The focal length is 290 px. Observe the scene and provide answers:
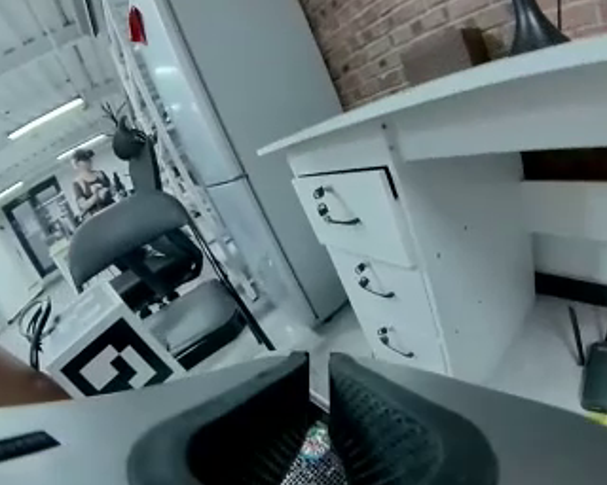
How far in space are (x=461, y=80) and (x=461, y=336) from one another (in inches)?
20.97

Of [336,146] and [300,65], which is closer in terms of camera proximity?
[336,146]

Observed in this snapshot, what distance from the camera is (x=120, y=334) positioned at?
16.9 centimetres

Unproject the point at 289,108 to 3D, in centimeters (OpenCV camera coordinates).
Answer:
(-5.4, -47.9, 95.4)

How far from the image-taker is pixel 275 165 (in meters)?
0.962

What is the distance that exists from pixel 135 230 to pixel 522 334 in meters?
1.276

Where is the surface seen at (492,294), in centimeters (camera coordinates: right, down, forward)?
(43.9, 13.0, 59.3)

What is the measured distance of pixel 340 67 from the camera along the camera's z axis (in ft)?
3.373

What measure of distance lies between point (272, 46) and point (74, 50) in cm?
357.7

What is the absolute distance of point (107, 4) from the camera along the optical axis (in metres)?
0.969

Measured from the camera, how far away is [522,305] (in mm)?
716

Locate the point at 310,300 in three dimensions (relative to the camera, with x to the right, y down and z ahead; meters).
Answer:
(0.025, 0.229, 1.122)

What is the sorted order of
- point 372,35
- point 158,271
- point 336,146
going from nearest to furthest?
point 336,146
point 372,35
point 158,271

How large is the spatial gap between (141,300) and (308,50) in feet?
4.035

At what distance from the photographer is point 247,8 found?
805 mm

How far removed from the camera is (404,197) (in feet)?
1.331

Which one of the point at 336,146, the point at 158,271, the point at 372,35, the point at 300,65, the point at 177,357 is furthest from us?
the point at 158,271

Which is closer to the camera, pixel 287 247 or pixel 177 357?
pixel 177 357

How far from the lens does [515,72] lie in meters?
0.155

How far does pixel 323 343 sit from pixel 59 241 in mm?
5173

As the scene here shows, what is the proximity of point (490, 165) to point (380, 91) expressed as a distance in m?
0.605

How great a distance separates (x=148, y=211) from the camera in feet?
3.032
